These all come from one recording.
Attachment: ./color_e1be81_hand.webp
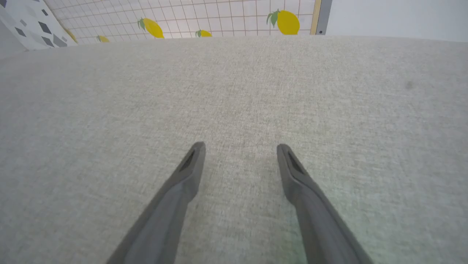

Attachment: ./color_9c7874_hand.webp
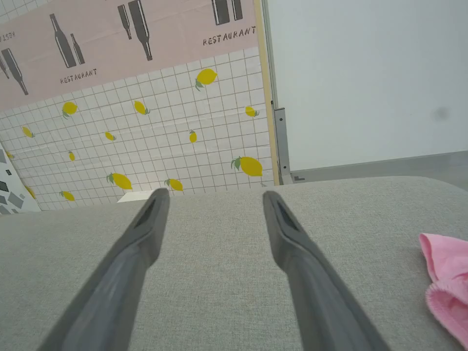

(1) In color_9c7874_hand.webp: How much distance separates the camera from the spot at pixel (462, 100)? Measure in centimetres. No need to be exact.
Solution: From where the picture was taken, the spot at pixel (462, 100) is about 88 centimetres away.
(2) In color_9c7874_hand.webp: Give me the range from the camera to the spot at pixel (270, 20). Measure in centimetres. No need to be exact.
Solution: The range from the camera to the spot at pixel (270, 20) is 82 centimetres.
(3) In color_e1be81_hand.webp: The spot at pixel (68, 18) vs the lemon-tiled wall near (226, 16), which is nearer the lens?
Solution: Of the spot at pixel (68, 18) and the lemon-tiled wall near (226, 16), the camera is closer to the lemon-tiled wall near (226, 16).
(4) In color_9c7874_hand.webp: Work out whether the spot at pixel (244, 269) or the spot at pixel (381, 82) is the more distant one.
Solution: Comparing the spot at pixel (381, 82) and the spot at pixel (244, 269), the more distant object is the spot at pixel (381, 82).
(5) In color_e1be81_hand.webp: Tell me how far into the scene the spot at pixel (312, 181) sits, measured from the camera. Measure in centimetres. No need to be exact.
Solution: Looking through the camera, the spot at pixel (312, 181) is about 8 centimetres away.
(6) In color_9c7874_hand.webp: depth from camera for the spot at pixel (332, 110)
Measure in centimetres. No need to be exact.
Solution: The distance between the lens and the spot at pixel (332, 110) is 93 centimetres.
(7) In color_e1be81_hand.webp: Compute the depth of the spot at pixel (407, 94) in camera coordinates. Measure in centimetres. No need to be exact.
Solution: Seen from the camera, the spot at pixel (407, 94) lies at a depth of 13 centimetres.
